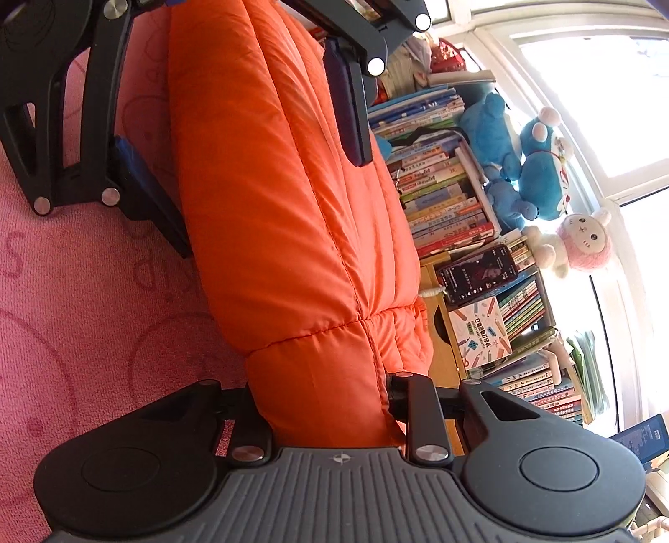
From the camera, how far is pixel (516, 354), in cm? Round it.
55

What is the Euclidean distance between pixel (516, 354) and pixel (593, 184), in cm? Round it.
49

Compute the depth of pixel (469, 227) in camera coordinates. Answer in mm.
576

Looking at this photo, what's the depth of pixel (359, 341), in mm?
85

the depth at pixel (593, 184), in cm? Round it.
57

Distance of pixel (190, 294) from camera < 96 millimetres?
No.

